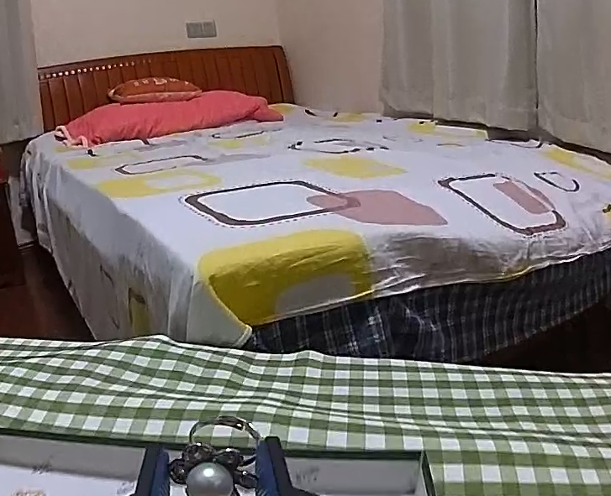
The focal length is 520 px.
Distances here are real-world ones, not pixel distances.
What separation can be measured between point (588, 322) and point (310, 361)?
137.5 centimetres

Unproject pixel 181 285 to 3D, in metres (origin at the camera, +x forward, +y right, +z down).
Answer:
(0.561, -0.137, 0.041)

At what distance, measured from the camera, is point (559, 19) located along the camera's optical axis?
1.423 metres

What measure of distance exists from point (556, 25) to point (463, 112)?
20.45 inches

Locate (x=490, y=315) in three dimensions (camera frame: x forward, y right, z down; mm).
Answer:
(819, 311, 102)

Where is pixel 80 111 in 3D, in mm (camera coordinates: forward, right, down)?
(2284, -1055, -702)

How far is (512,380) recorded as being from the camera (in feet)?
1.587

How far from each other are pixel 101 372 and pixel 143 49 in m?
2.407

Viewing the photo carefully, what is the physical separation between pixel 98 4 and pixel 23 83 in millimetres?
595

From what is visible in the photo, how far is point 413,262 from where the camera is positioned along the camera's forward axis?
68.8 centimetres

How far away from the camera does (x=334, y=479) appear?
31.6cm

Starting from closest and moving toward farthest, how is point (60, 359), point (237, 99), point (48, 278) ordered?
point (60, 359) < point (48, 278) < point (237, 99)

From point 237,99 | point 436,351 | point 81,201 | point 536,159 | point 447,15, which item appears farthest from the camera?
point 237,99

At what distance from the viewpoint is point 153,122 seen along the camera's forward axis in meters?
2.022

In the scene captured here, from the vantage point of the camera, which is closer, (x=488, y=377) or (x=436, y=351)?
(x=488, y=377)

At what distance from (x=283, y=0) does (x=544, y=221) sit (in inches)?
92.55

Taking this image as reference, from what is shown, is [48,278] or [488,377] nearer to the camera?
[488,377]

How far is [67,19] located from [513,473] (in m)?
2.641

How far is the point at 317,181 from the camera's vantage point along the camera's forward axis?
3.081ft

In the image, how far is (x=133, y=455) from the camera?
1.043ft

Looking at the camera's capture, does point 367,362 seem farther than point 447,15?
No

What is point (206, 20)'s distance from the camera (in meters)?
2.633

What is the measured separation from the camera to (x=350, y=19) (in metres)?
2.383
